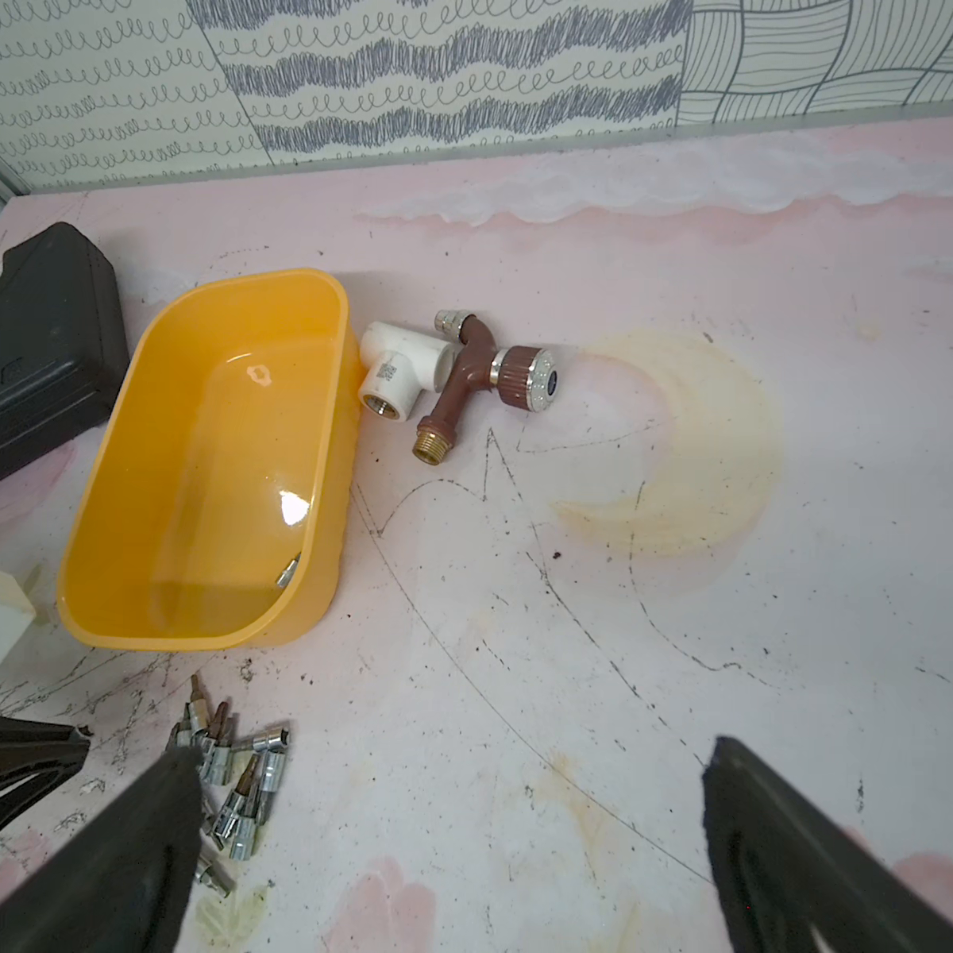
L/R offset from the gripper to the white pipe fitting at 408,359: Left 0.028 m
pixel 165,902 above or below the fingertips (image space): Below
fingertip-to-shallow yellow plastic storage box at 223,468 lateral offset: Left 0.170 m
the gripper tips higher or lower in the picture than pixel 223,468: Lower
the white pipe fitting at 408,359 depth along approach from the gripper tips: 0.293 m
